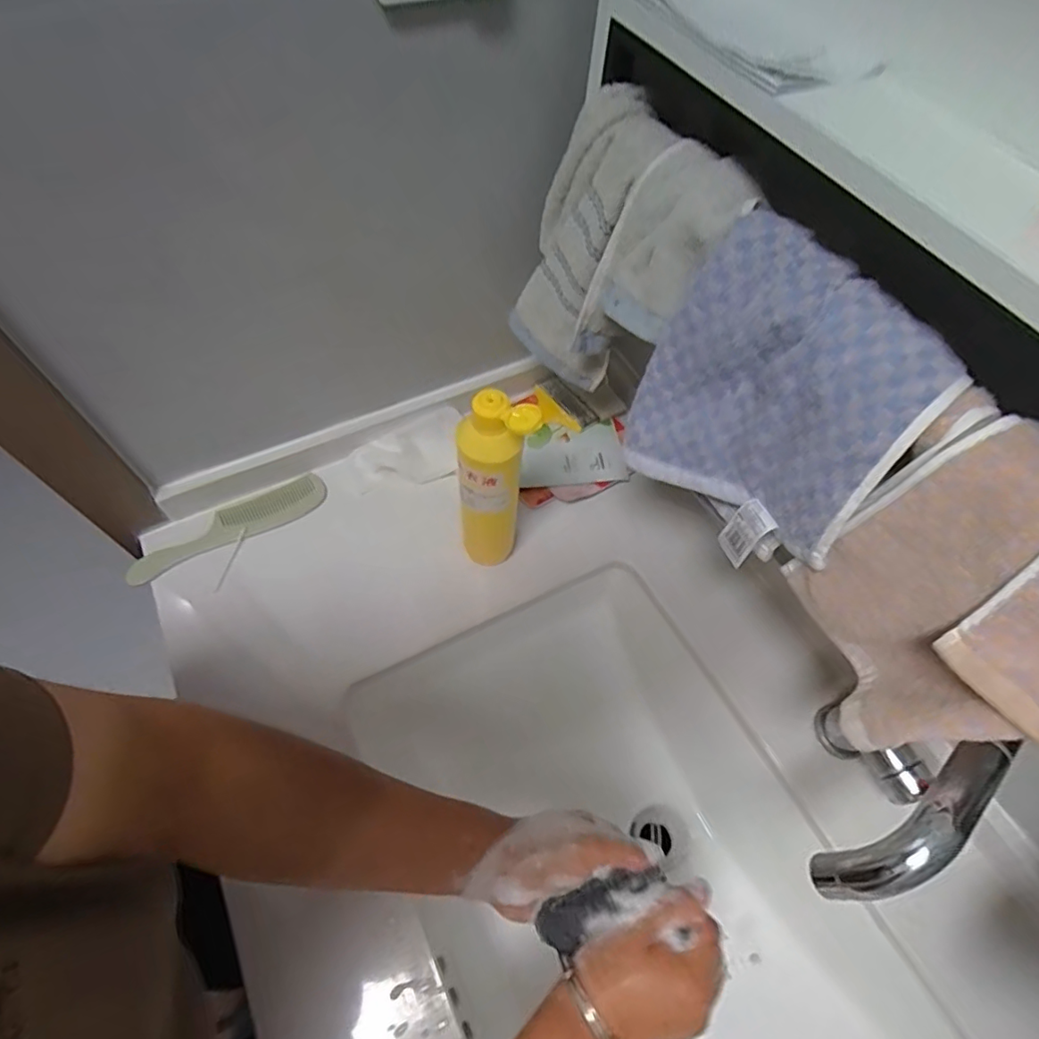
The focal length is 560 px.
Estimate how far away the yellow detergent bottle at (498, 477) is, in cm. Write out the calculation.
Edge pixels: (506, 395), (469, 558)
True size ≈ 14.4 cm
Size in pixels = √((506 - 469)² + (558 - 395)²) = 167 px
Distance from the camera = focal length × true size / size in pixels = 560 × 14.4 / 167 = 48.3 cm
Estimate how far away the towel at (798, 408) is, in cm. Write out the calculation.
Edge pixels: (849, 261), (667, 484)
True size ≈ 19.0 cm
Size in pixels = √((849 - 667)² + (484 - 261)²) = 288 px
Distance from the camera = focal length × true size / size in pixels = 560 × 19.0 / 288 = 36.9 cm
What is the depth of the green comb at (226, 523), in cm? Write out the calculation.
Edge pixels: (126, 580), (322, 482)
True size ≈ 24.0 cm
Size in pixels = √((322 - 126)² + (580 - 482)²) = 219 px
Distance from the camera = focal length × true size / size in pixels = 560 × 24.0 / 219 = 61.4 cm
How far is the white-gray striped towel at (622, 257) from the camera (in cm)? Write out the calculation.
Edge pixels: (695, 139), (534, 355)
True size ≈ 22.6 cm
Size in pixels = √((695 - 534)² + (355 - 139)²) = 269 px
Distance from the camera = focal length × true size / size in pixels = 560 × 22.6 / 269 = 47.0 cm
